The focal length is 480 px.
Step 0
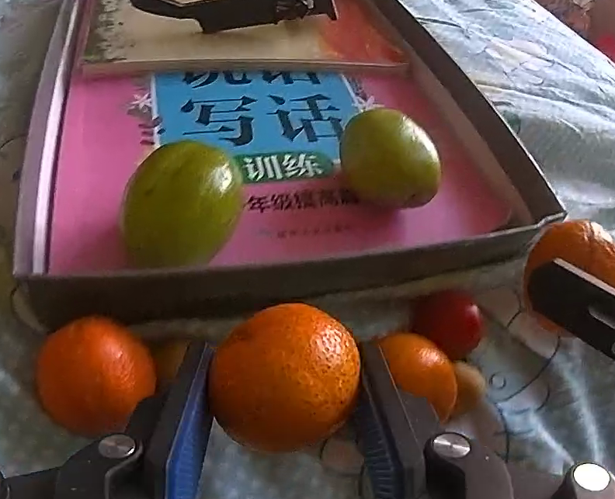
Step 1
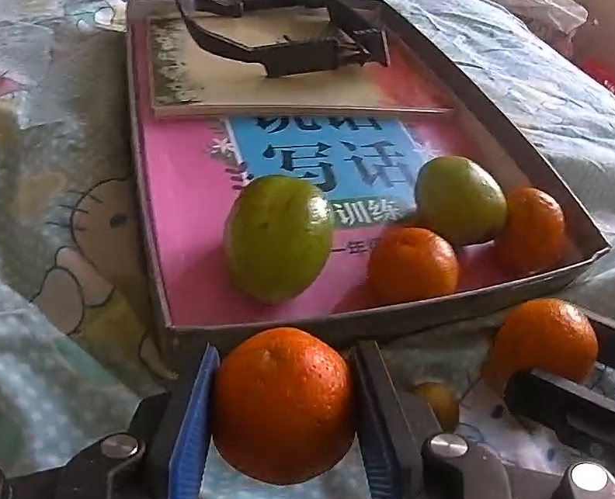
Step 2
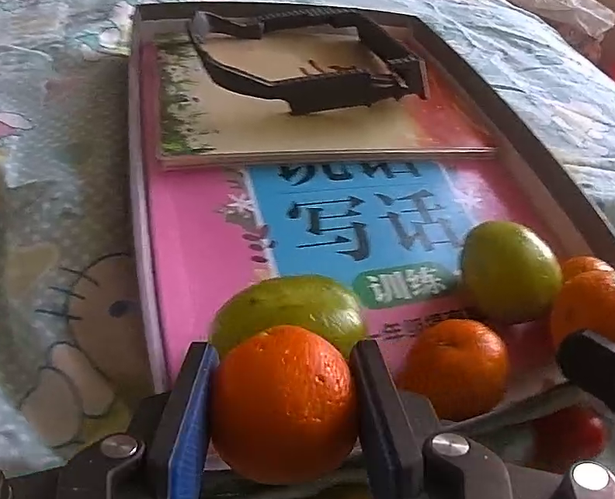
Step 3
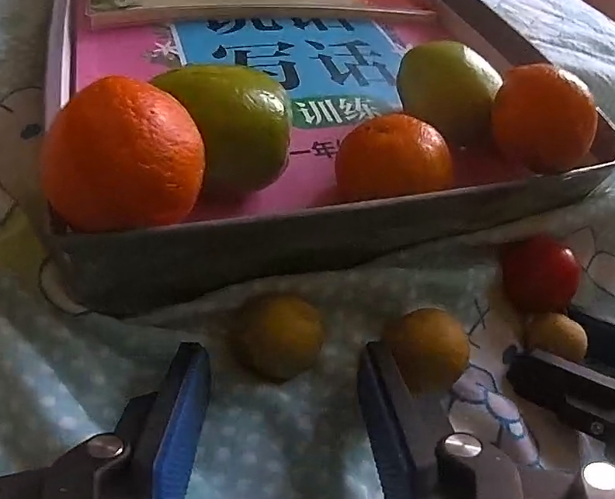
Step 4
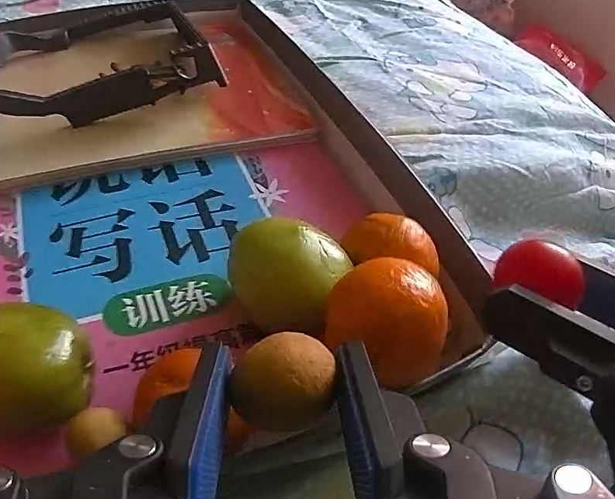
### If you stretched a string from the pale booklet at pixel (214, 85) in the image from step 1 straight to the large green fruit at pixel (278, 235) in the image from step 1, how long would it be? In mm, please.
144 mm

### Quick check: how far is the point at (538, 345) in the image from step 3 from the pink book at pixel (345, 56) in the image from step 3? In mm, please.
157 mm

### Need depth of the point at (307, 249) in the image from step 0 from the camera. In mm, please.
197 mm

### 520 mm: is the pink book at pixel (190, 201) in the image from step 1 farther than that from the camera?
Nope

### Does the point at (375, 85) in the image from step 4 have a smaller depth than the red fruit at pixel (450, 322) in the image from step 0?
Nope

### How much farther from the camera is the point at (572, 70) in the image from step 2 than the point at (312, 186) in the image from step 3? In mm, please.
282 mm

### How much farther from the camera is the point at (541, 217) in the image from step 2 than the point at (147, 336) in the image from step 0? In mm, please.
98 mm

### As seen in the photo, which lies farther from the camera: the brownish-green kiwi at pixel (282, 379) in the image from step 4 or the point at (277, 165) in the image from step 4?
The point at (277, 165) in the image from step 4

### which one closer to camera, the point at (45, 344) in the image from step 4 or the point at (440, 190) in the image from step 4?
The point at (45, 344) in the image from step 4

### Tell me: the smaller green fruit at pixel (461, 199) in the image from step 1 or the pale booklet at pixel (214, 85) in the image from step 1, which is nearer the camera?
The smaller green fruit

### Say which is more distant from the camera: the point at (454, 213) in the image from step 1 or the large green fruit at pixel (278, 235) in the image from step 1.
The point at (454, 213) in the image from step 1

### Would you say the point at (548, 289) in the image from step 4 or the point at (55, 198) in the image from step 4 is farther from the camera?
The point at (55, 198) in the image from step 4

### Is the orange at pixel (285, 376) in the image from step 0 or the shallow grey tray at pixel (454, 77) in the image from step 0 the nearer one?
The orange

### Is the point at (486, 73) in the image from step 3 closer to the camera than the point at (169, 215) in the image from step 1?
Yep

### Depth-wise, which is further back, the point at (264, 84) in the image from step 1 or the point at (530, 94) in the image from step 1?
The point at (530, 94) in the image from step 1

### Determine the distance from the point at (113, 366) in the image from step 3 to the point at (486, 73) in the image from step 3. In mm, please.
166 mm

